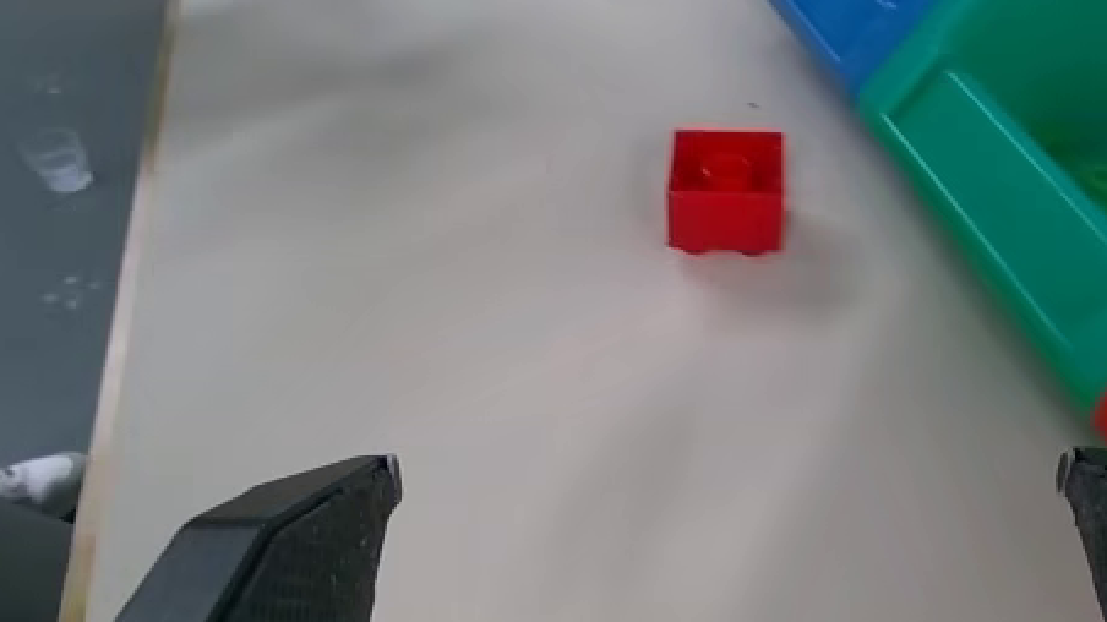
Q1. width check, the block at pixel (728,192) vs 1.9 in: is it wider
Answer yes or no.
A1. No.

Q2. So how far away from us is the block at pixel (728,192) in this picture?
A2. 0.264 m.

